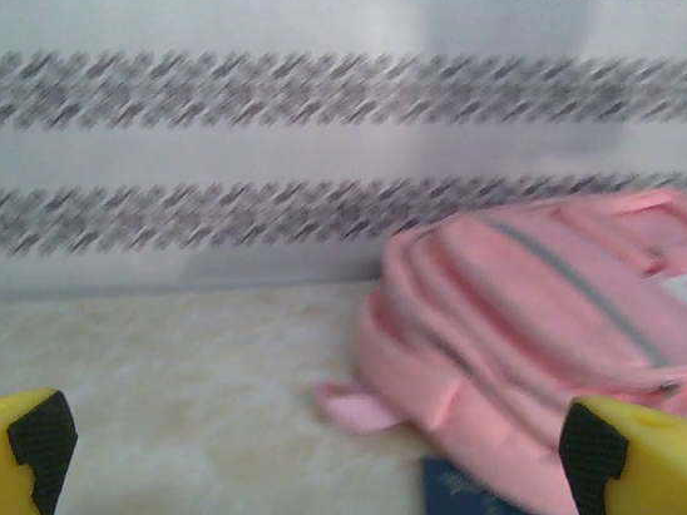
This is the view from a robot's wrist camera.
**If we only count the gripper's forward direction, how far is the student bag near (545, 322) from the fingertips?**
20.0cm.

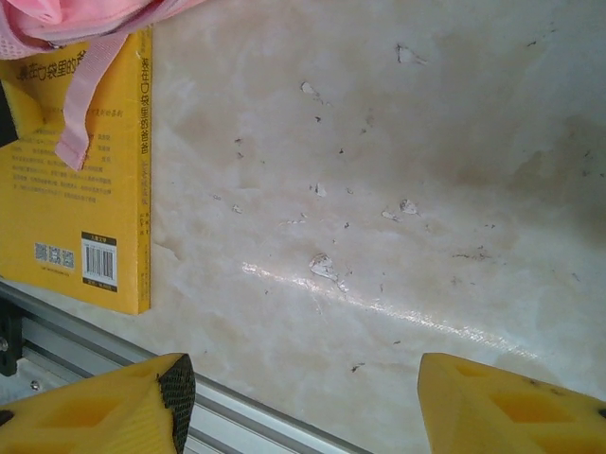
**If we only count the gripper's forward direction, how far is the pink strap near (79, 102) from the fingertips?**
18.2cm.

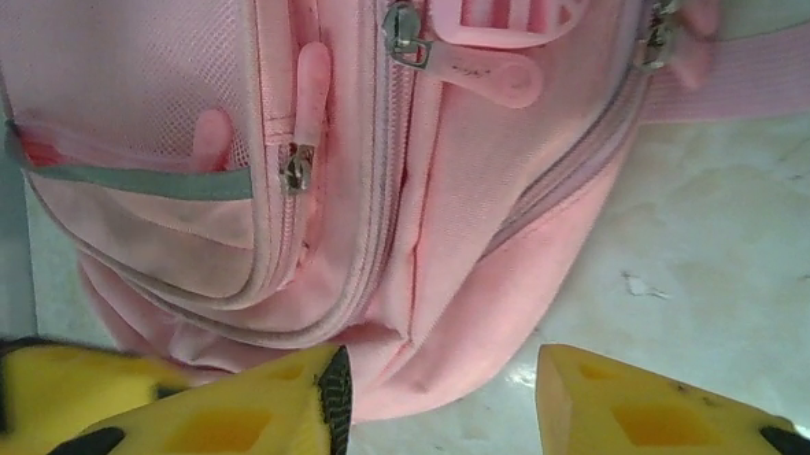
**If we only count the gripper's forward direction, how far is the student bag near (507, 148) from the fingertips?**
7.0cm.

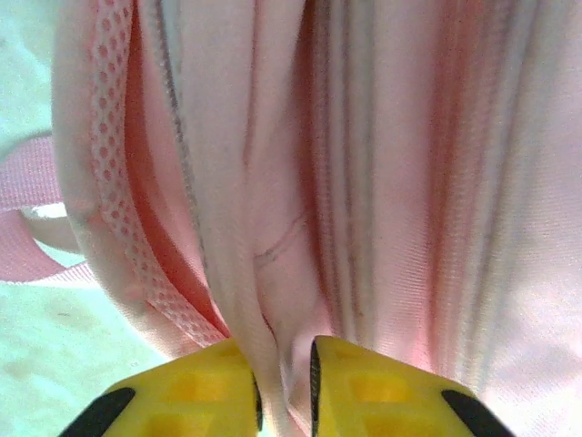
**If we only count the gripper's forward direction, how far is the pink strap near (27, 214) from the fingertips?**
5.8cm.

